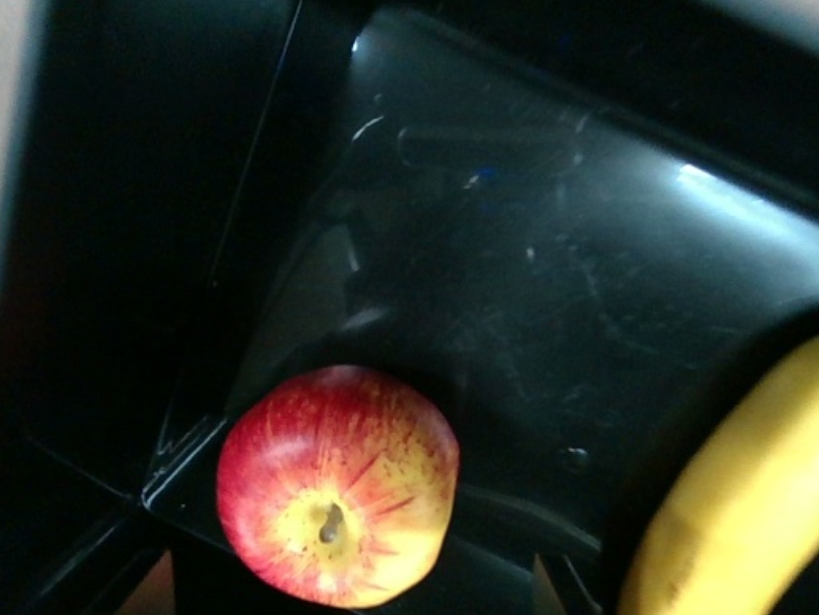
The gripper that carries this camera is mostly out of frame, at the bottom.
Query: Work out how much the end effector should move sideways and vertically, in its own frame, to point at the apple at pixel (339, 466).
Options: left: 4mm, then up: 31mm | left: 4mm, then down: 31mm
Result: left: 4mm, then up: 31mm
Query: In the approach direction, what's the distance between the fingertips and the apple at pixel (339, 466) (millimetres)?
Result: 5mm.
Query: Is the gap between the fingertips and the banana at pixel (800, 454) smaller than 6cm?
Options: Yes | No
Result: No
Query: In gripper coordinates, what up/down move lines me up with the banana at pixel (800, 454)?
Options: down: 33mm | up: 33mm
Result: up: 33mm
